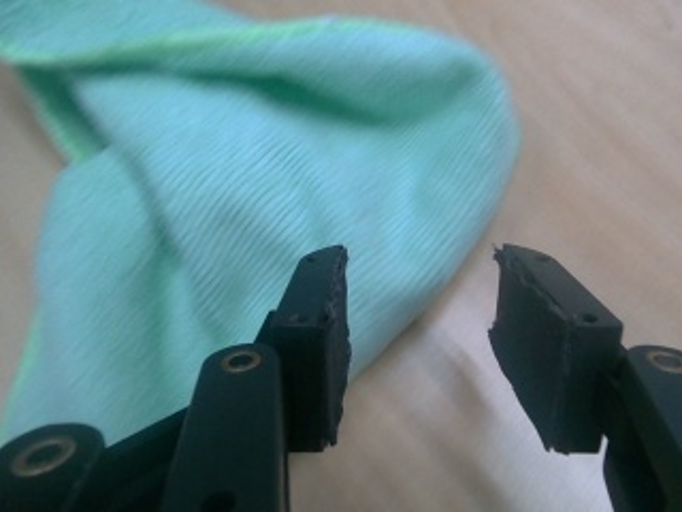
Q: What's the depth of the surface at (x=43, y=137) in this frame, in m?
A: 0.198 m
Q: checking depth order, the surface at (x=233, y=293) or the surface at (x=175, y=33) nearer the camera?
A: the surface at (x=233, y=293)
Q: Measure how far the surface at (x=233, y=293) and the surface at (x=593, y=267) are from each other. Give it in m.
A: 0.111 m
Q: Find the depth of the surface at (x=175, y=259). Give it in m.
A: 0.130 m
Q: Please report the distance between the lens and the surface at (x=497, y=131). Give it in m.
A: 0.126 m
